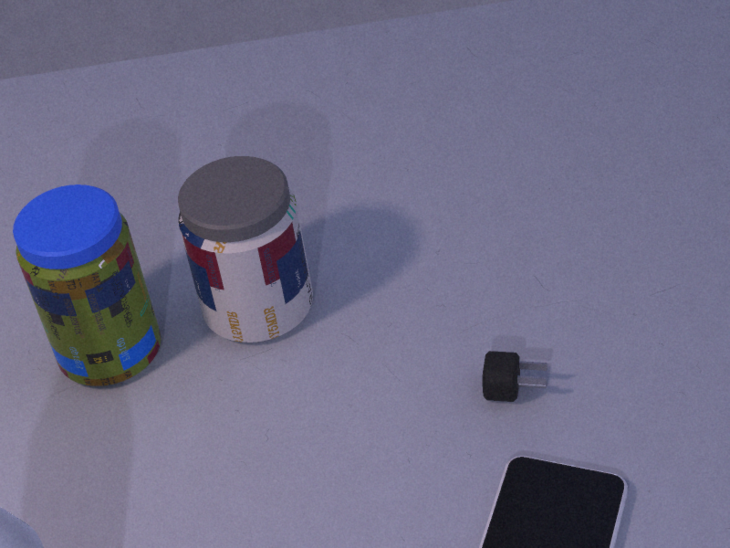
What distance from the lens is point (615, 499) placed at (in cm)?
84.6

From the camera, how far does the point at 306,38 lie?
1.244 metres

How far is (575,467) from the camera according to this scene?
0.866 meters

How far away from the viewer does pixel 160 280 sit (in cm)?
103.8

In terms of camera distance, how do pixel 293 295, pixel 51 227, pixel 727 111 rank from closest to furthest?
pixel 51 227 < pixel 293 295 < pixel 727 111

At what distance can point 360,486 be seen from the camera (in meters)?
0.883

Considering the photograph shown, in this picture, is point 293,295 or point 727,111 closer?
point 293,295

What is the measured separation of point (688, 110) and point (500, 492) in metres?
0.412

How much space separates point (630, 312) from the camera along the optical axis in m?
0.966

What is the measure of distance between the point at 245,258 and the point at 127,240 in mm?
78

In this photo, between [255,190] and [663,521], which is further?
[255,190]

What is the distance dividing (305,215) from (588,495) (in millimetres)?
341

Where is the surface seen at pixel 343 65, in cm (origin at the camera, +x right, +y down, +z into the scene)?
(-1.9, -18.2, 121.0)

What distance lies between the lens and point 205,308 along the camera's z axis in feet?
3.191

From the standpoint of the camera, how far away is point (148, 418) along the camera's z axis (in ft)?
3.091

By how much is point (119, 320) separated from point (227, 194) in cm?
11.0

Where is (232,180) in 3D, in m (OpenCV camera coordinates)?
(-0.090, -0.063, 0.937)

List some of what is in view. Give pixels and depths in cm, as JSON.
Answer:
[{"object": "charger", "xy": [508, 375], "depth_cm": 90.2}]
